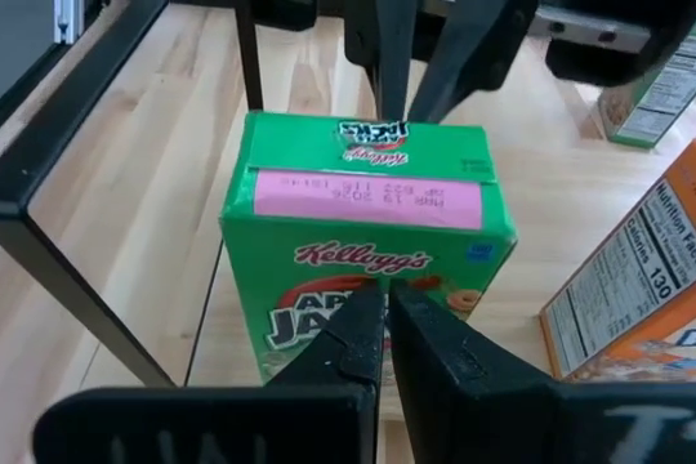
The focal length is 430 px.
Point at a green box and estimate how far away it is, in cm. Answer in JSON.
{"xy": [365, 201], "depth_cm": 10.0}
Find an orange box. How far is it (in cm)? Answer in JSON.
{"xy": [655, 317], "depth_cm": 14.3}
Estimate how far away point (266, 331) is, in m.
0.136
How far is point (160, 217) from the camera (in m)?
0.301
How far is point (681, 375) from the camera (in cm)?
17.1
